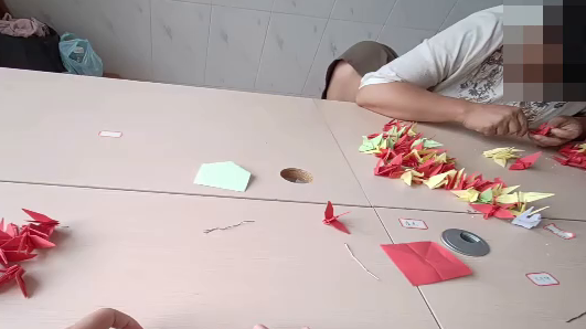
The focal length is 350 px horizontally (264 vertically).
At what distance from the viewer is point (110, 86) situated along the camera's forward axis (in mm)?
814

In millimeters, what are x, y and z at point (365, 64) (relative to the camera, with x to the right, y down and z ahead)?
(156, -293, 1018)

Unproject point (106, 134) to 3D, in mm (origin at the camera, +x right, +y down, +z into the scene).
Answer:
(-314, -70, 585)

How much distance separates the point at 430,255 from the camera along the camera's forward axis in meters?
0.458

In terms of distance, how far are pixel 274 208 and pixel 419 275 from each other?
0.691 ft

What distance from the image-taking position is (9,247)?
0.950 ft

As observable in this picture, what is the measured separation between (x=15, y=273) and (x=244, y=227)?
26.3 cm

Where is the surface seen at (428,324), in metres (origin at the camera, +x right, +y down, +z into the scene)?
(0.143, 0.217, 0.347)

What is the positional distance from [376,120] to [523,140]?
1.061 ft

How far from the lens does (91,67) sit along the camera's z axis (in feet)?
4.952

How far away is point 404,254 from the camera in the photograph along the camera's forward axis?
45.0 centimetres

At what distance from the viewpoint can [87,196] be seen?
1.378 ft

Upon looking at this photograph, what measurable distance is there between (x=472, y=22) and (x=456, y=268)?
72.7 cm

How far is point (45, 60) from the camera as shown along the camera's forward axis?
58.75 inches

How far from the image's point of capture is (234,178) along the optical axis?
1.722 feet

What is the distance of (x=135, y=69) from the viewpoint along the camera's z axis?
1.930 metres
